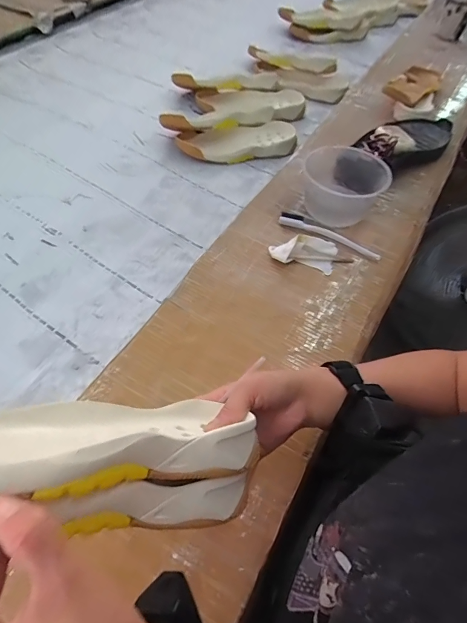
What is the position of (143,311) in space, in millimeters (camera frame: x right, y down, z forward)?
(-131, 1, 551)

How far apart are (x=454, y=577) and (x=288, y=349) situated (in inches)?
12.67

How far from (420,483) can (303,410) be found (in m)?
0.112

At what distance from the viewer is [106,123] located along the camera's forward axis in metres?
0.845

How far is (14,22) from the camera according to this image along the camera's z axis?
1.026 metres

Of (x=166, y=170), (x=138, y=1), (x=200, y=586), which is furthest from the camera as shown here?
(x=138, y=1)

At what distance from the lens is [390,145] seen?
2.270 ft

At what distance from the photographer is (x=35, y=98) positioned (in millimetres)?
915

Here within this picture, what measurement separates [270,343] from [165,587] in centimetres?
30.5

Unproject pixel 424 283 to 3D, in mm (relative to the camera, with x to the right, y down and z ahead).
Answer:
(586, -82, 1163)

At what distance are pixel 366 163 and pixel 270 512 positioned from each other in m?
0.557

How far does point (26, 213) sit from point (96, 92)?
448mm

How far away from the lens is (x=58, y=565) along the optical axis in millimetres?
162

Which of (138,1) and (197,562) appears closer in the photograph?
(197,562)

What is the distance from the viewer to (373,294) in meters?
0.565

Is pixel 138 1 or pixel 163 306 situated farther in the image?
pixel 138 1

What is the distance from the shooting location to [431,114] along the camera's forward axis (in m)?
0.843

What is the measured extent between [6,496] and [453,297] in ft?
4.123

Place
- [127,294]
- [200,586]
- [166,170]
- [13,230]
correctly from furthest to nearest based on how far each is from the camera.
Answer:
[166,170] → [13,230] → [127,294] → [200,586]

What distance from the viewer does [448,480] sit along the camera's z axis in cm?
22.7

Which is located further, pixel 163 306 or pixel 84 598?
pixel 163 306

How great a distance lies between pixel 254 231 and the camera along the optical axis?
625 mm

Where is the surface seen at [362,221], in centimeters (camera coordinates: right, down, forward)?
(21.4, -15.0, 63.9)
